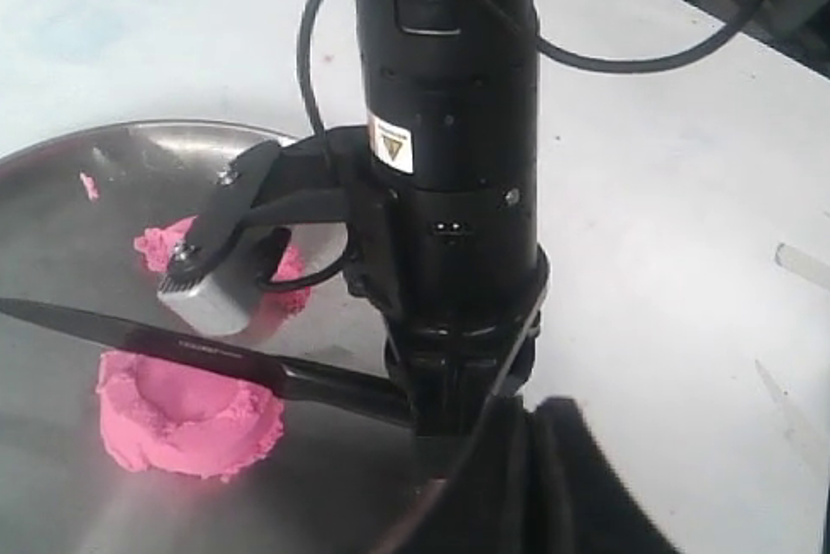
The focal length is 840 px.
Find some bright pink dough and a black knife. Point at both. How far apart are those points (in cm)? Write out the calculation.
Bright pink dough: pixel (169, 416), depth ≈ 34.1 cm
Black knife: pixel (293, 379), depth ≈ 33.9 cm
Offset across the image ≈ 5.2 cm
Depth offset = 34.1 - 33.9 = 0.2 cm
Total distance = √(offset across the image² + depth offset²) = √(5.2² + 0.2²) = 5.2 cm
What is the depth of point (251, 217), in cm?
27.9
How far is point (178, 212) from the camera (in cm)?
41.8
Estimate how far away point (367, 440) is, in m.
0.38
